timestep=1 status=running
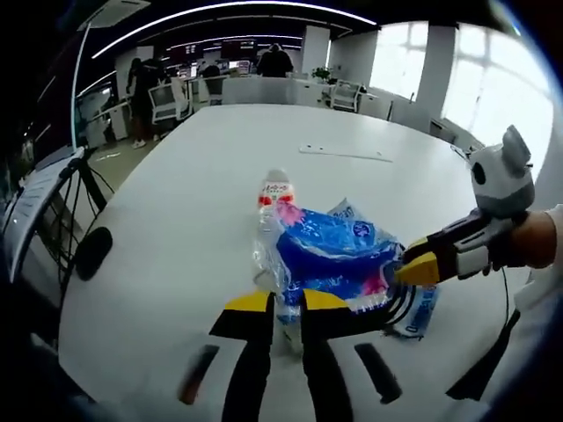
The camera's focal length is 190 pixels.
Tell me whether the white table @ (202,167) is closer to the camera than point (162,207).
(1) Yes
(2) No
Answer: 2
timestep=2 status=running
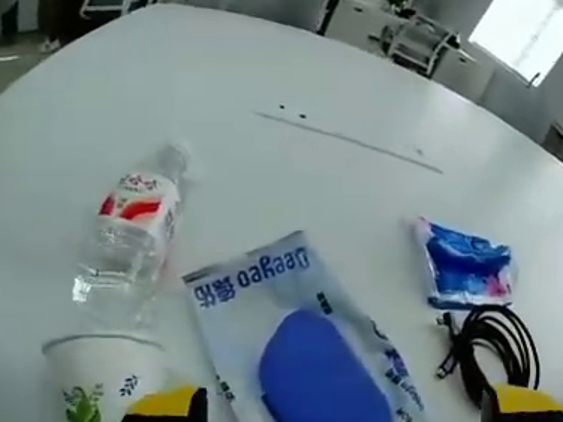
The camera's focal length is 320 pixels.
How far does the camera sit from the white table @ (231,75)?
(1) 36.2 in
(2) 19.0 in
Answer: 2
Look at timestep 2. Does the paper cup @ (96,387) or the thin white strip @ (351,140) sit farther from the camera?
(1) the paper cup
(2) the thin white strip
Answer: 2
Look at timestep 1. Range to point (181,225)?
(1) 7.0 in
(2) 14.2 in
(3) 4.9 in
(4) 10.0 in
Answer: 4
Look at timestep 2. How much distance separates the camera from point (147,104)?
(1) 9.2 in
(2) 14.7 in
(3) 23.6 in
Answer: 2
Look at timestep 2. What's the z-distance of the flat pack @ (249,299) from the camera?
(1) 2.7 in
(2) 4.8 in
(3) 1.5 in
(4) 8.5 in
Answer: 4
